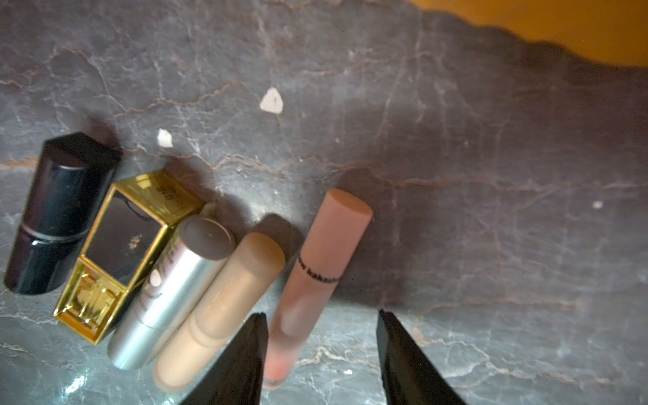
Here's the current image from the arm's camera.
Prompt: The spot at (133, 132) is less than 5 inches from camera, true?
Response: yes

Prompt: What's the as-the-crow-flies distance from the spot at (133, 132) to the spot at (258, 297)? No need to be exact.
Response: ~3 inches

Prompt: At what distance from the camera does the spot at (145, 92) appear? No need to be exact.
Response: ~4 inches

Prompt: distance camera the spot at (347, 240)
No need to be exact.
Response: ~3 inches

